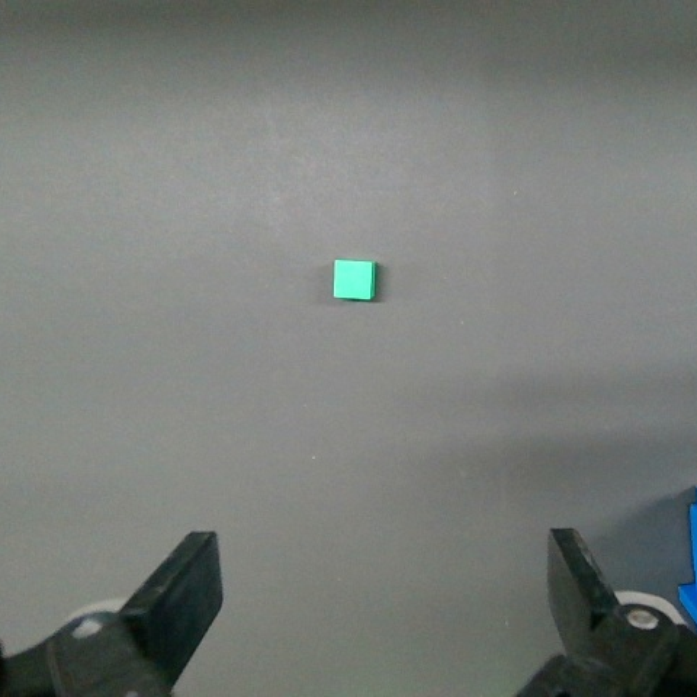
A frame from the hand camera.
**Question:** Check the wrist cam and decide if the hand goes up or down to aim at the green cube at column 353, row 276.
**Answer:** up

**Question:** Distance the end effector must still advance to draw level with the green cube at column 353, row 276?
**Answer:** around 390 mm

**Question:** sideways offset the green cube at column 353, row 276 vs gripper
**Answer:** left by 56 mm

